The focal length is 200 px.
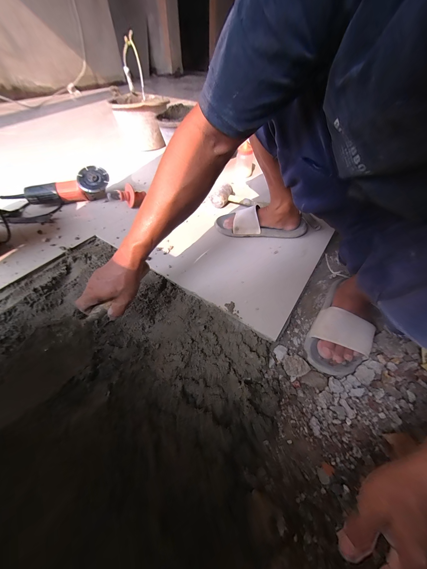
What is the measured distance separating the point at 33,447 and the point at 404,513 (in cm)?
46.6

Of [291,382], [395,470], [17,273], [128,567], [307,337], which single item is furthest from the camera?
[17,273]

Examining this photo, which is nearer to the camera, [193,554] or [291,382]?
[193,554]

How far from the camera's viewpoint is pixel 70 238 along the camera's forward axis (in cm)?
61.0

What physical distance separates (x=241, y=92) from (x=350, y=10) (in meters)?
0.092

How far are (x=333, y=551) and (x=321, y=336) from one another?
0.293 meters

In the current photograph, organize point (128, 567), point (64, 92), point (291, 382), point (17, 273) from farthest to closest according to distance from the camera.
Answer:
1. point (64, 92)
2. point (17, 273)
3. point (291, 382)
4. point (128, 567)

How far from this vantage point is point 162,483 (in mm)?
292

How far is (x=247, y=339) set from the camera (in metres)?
0.426

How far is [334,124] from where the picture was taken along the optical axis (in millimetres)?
226

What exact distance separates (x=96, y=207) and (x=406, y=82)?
820 mm

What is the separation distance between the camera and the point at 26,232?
63.5 cm

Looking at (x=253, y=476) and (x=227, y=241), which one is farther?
(x=227, y=241)

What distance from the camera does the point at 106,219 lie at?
68.8cm

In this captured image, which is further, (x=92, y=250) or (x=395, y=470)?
(x=92, y=250)

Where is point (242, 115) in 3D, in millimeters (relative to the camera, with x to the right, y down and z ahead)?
(32, -184, 222)

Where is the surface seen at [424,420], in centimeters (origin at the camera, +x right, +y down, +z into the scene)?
(34.7, 22.4, 33.7)

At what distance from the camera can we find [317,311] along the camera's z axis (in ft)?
1.622

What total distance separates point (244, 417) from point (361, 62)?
17.64 inches

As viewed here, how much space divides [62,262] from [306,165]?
625mm

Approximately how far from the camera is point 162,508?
0.277 meters

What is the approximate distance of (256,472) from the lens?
31.1 cm

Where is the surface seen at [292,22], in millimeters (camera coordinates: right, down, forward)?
(64, -213, 166)
